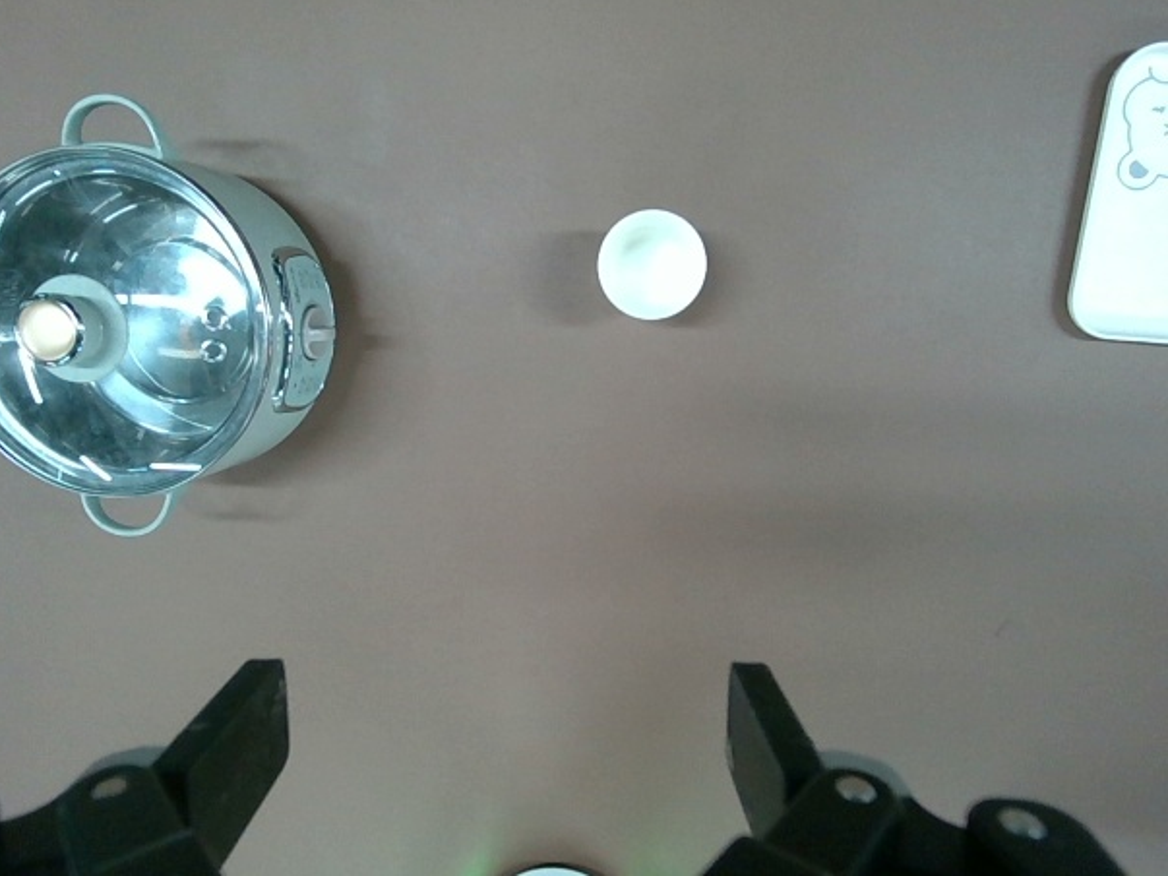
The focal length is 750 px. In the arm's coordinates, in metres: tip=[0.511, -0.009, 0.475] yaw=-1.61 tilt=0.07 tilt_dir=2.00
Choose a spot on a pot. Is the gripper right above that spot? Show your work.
Pot: pixel (103, 361)
Going straight down, the gripper lands at: (579, 424)
Error right in the picture ≈ -0.302 m
Error up in the picture ≈ 0.065 m
Picture right, in the arm's axes = (cos(yaw), sin(yaw)) = (cos(-1.61), sin(-1.61)) = (-0.039, -0.999)
Picture up, in the arm's axes = (-sin(yaw), cos(yaw)) = (0.999, -0.039)
Move = error right × picture right + error up × picture up = -0.302 × (-0.039, -0.999) + 0.065 × (0.999, -0.039) = (0.077, 0.299) m
Goal = tip + move = (0.511, -0.009) + (0.077, 0.299) = (0.588, 0.290) m
Length of the move = √(0.077² + 0.299²) = 0.309 m
Lined up (within 0.02 m)? 0.309 ≥ 0.02, so no
